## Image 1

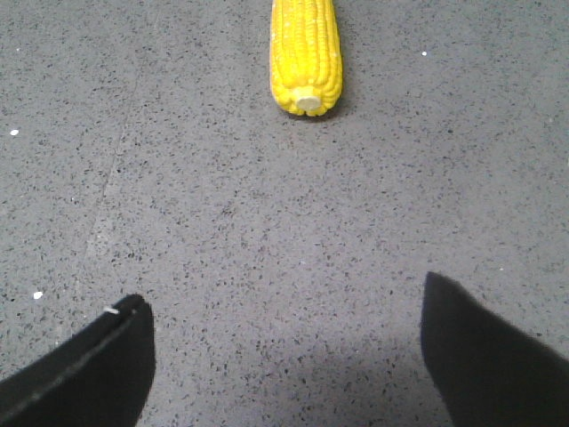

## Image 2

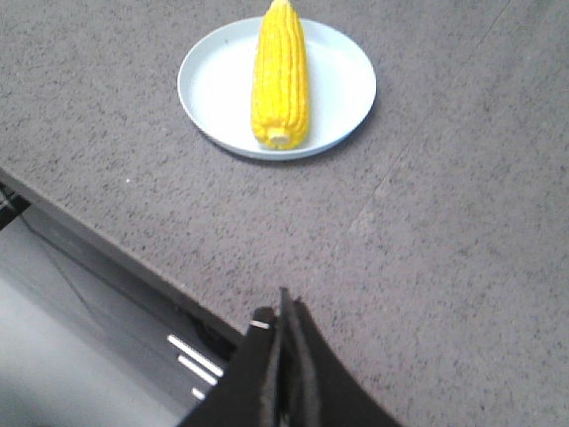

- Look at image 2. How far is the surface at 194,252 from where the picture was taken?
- Roughly 372 millimeters.
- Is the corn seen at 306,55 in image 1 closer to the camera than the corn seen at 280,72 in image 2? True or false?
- True.
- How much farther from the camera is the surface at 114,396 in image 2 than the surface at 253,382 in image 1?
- 898 millimeters.
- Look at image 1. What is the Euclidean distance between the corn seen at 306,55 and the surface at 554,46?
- Roughly 215 millimeters.
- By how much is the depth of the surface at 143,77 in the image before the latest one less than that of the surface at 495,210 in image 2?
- 57 millimeters.
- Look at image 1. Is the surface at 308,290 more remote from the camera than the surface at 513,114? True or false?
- False.
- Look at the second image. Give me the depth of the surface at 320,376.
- Roughly 82 millimeters.
